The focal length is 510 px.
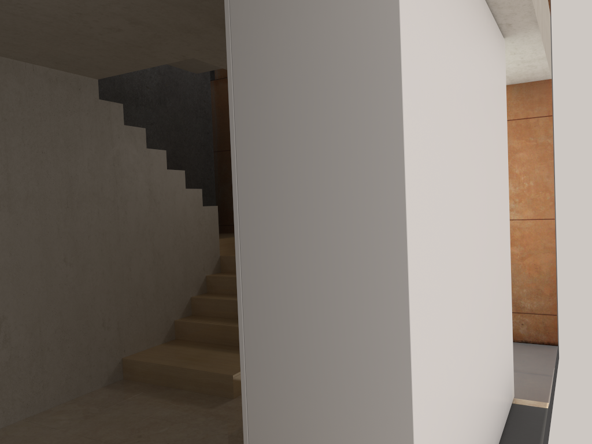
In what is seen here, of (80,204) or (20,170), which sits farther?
(80,204)

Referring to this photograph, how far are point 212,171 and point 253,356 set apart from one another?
521cm

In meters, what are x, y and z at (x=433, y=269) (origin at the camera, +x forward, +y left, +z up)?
(1.71, -0.46, -0.16)

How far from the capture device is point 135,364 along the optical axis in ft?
14.0

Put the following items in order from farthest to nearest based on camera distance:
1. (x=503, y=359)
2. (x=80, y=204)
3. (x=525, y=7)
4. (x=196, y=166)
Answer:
(x=196, y=166)
(x=80, y=204)
(x=503, y=359)
(x=525, y=7)

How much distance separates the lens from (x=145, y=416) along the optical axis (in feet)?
11.6

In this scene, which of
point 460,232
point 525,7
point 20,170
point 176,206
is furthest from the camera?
point 176,206

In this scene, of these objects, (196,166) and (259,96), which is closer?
(259,96)

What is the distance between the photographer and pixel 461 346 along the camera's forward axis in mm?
2071

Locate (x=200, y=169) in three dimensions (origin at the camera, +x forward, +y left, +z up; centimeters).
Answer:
(652, 121, 67)

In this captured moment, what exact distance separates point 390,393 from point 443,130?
3.12 ft

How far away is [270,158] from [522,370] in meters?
3.54

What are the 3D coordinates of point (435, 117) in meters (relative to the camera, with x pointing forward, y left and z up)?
(1.76, -0.48, 0.36)

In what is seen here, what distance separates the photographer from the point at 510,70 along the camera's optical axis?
441cm

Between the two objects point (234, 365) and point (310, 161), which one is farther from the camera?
point (234, 365)

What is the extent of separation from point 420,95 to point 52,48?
2.73m

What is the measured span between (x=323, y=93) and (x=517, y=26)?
2348 millimetres

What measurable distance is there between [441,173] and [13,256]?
3.02 m

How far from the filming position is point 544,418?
325cm

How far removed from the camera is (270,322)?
1.69 m

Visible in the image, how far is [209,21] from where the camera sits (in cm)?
298

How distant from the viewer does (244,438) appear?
177cm

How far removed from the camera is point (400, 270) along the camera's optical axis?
4.82ft
